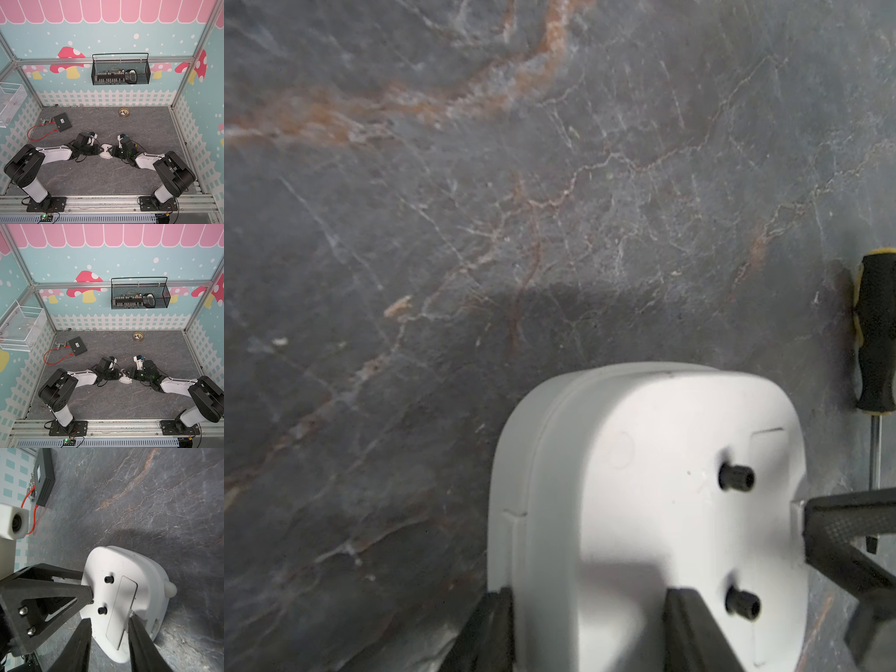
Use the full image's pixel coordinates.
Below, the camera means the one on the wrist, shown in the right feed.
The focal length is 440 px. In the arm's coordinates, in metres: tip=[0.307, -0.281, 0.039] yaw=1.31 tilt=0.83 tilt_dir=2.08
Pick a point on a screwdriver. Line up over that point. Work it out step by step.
Screwdriver: pixel (879, 332)
Where the gripper would land: (583, 620)
Offset right in the image ≈ 0.201 m
Offset up in the image ≈ 0.077 m
Image right, in the arm's axes = (cos(yaw), sin(yaw)) = (cos(1.31), sin(1.31)) = (0.258, 0.966)
Image up, in the arm's axes = (-sin(yaw), cos(yaw)) = (-0.966, 0.258)
Move = offset right × image right + offset up × image up = 0.201 × (0.258, 0.966) + 0.077 × (-0.966, 0.258) = (-0.023, 0.214) m
Target = tip + move = (0.307, -0.281) + (-0.023, 0.214) = (0.284, -0.067) m
Distance to move = √((-0.023)² + 0.214²) = 0.215 m
Lined up before the move (within 0.02 m)? 0.215 ≥ 0.02, so no
